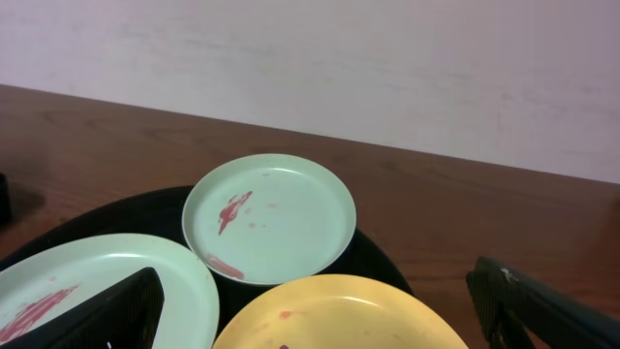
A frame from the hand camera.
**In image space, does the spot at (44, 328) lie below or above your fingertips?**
In the image, the spot at (44, 328) is below the fingertips.

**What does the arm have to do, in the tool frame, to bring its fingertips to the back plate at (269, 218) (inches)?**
Move 1.7in left, 4.9in down and 9.1in forward.

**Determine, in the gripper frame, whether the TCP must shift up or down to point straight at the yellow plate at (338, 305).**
The gripper should go down.

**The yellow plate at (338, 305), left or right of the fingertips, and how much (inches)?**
It's 1.0in right.

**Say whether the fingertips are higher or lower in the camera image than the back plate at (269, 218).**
The fingertips are lower in the camera image.

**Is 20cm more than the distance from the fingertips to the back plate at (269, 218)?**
no

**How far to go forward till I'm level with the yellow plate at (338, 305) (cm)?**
12.5cm or so.

